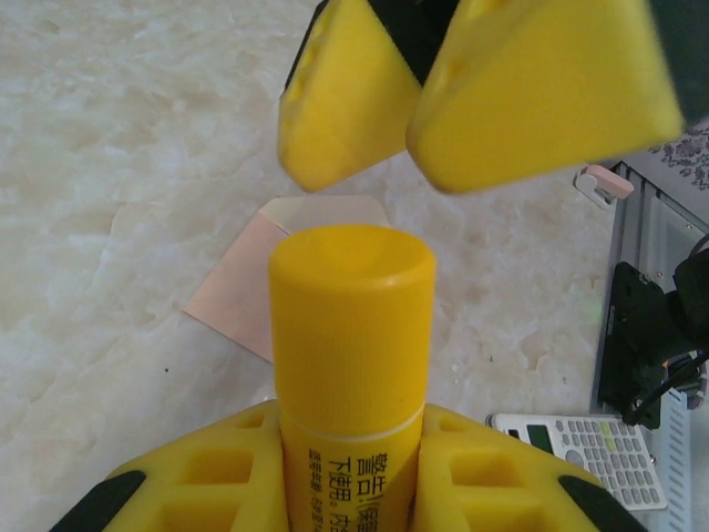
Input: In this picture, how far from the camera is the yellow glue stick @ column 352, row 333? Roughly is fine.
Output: 6 centimeters
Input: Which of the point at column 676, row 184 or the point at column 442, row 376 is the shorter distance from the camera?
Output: the point at column 442, row 376
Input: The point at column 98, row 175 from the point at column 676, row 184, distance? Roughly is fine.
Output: 77 centimeters
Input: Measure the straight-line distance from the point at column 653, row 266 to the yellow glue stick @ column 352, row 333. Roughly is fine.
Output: 66 centimeters
